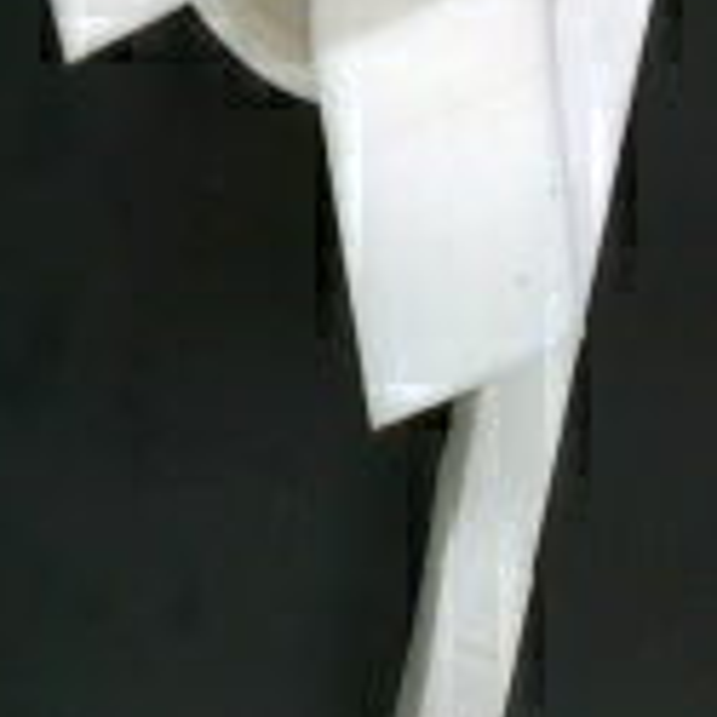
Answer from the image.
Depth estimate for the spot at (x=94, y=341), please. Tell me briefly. 241 mm or so.
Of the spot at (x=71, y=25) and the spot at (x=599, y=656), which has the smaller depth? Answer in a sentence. The spot at (x=71, y=25) is closer.
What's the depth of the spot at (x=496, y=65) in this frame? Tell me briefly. Maybe 127 mm.
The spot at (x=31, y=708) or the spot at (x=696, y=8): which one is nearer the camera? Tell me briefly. Should be the spot at (x=696, y=8).
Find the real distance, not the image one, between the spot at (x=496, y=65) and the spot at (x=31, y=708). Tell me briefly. approx 193 mm
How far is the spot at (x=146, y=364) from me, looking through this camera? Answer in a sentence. I'd say 242 mm.
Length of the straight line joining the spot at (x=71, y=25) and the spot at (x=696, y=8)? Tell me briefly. Somewhere around 156 mm.
